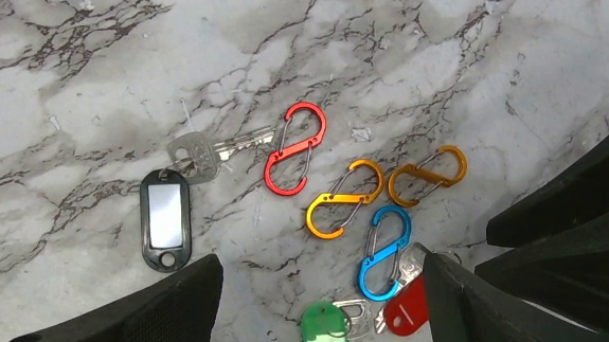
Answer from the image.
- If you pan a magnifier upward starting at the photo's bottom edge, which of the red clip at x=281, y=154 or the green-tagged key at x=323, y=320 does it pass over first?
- The green-tagged key
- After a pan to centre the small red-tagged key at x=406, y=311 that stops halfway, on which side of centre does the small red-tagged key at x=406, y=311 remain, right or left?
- Right
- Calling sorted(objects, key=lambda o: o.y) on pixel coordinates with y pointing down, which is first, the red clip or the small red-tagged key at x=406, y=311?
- The red clip
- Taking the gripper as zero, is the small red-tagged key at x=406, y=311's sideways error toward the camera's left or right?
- Right
